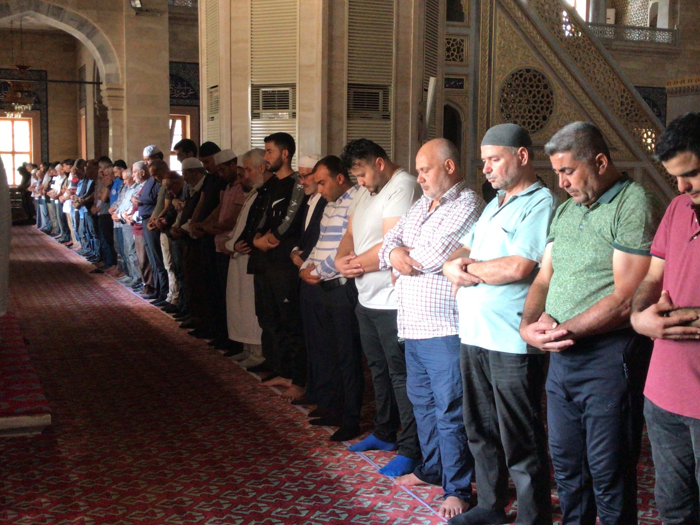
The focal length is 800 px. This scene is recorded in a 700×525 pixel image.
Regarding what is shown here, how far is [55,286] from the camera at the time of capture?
9.51 meters

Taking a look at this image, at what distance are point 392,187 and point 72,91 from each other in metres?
19.0

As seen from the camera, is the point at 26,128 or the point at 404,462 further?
the point at 26,128

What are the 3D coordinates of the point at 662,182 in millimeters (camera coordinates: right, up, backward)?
(4128, 1054, -10629)

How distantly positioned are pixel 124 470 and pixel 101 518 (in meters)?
0.54

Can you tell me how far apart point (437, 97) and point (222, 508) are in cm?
599

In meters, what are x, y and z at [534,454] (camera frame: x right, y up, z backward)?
(0.63, -0.66, -2.73)

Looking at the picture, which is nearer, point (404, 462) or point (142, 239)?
point (404, 462)

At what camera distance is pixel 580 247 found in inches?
96.6

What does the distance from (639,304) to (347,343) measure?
6.61ft

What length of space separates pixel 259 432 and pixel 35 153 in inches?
718

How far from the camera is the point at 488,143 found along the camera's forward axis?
2.77 metres

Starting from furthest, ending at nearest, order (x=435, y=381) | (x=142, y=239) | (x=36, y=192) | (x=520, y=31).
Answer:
1. (x=36, y=192)
2. (x=520, y=31)
3. (x=142, y=239)
4. (x=435, y=381)

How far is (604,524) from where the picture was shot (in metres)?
2.50

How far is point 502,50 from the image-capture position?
10.6 meters

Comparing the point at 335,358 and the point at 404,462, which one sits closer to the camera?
the point at 404,462

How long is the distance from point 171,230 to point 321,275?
3303mm

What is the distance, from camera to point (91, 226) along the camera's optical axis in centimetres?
1207

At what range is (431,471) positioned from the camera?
3.34 m

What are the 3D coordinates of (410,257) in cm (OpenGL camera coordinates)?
(24, 2, -312)

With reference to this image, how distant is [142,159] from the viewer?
1318 cm

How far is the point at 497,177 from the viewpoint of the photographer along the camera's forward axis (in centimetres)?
276

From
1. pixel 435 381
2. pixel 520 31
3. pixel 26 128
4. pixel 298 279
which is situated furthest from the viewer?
pixel 26 128
